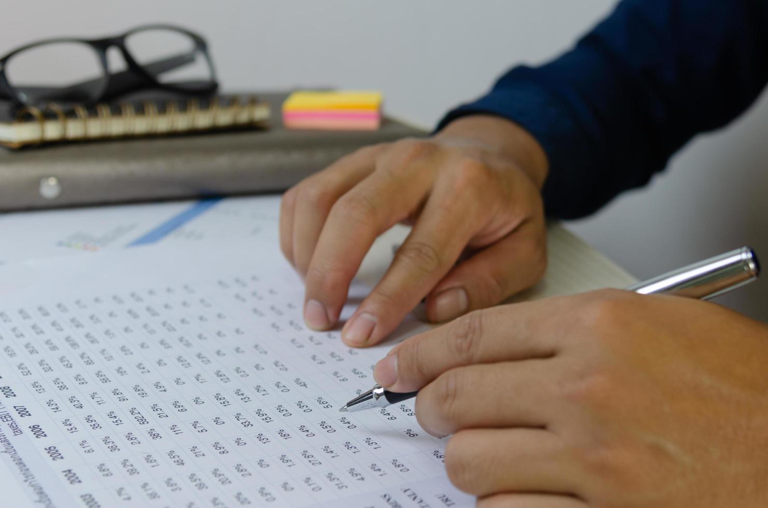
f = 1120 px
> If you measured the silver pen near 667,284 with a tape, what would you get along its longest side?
132 mm.
